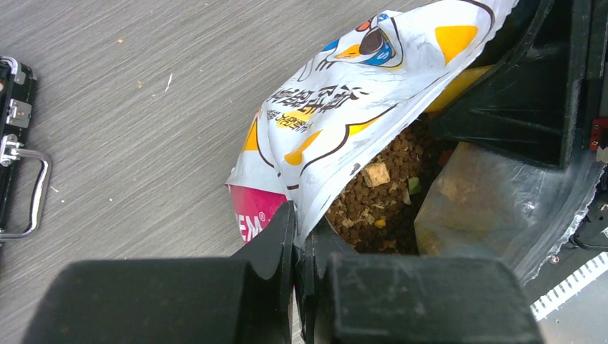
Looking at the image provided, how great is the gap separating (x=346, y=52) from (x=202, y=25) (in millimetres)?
254

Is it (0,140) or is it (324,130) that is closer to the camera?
(324,130)

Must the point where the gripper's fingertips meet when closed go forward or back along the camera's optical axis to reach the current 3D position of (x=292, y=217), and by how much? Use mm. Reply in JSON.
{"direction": "back", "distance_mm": 30}

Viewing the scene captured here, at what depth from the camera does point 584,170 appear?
15.7 cm

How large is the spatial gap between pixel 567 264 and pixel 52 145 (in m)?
0.662

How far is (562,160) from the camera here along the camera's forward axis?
0.152 meters

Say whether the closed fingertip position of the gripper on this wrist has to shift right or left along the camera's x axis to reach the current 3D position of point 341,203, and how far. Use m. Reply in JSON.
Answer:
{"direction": "right", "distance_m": 0.034}

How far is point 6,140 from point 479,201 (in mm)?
460

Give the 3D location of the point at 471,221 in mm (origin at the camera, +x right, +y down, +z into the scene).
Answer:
(109, 32, 201)

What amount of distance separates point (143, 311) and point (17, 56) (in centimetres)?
50.6

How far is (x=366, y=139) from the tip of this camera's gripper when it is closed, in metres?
0.049

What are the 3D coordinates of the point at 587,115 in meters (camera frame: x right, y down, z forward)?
(0.133, -0.027, 0.144)

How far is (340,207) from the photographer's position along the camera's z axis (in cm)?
25.6

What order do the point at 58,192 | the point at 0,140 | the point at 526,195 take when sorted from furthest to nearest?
the point at 58,192, the point at 0,140, the point at 526,195

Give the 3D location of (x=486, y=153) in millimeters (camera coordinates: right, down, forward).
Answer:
(115, -12, 195)

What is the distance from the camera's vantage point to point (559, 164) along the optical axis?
0.154 meters

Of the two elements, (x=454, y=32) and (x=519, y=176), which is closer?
(x=454, y=32)

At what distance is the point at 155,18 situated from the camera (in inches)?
15.38

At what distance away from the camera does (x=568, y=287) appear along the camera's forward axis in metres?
0.395

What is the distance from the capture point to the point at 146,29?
0.389 meters

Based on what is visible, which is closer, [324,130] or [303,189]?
[303,189]

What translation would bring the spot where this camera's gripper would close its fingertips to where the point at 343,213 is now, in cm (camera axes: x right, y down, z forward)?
(3.6, 1.5, 10.7)

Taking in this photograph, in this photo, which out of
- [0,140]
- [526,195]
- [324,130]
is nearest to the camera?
[324,130]

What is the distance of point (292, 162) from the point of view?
0.474 feet

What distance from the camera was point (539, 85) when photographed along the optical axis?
0.479ft

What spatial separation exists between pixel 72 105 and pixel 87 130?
37 millimetres

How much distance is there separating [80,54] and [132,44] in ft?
0.208
